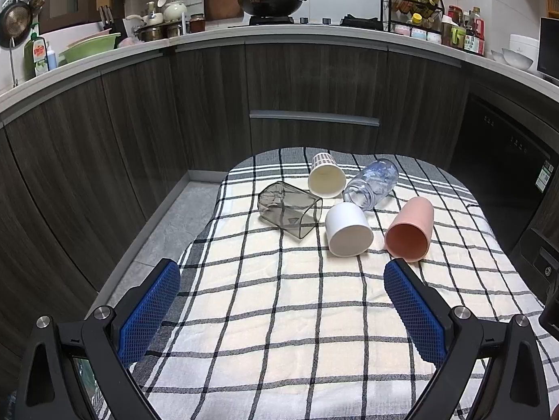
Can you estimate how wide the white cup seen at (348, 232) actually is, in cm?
About 6.2 cm.
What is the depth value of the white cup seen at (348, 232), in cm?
Depth: 33.4 cm.
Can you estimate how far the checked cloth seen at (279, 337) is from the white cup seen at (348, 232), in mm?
~169 mm
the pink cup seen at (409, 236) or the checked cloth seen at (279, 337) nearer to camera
I'd say the checked cloth.
